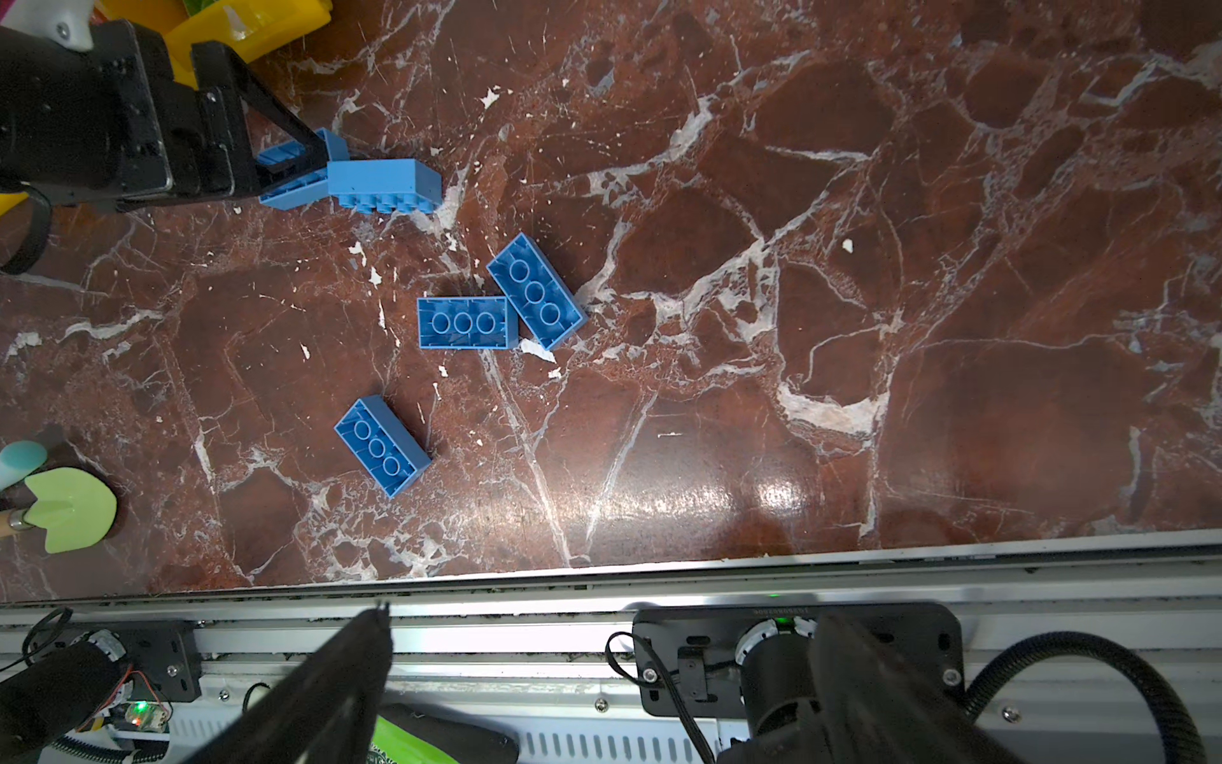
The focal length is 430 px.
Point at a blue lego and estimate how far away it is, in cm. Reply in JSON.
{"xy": [371, 431], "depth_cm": 30.8}
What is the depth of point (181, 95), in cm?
20.6
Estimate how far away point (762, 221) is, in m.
0.26
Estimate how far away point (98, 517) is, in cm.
39.6
